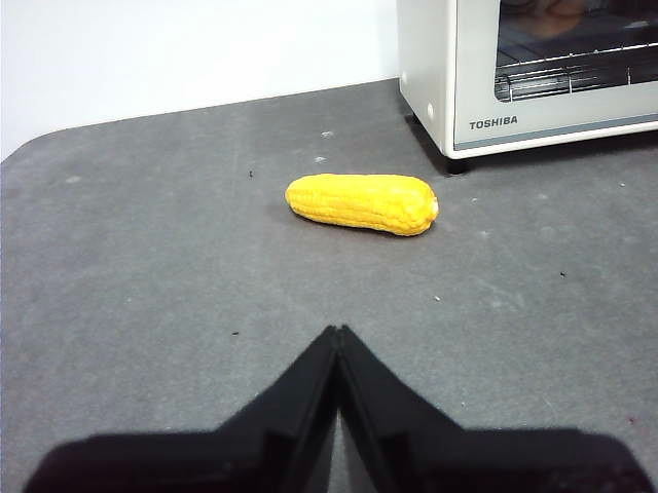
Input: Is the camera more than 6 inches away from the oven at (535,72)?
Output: Yep.
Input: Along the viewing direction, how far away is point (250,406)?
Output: About 3.4 inches from the camera.
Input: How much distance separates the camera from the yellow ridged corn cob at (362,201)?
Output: Around 14.0 inches.
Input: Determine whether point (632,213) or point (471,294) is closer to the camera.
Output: I'd say point (471,294).
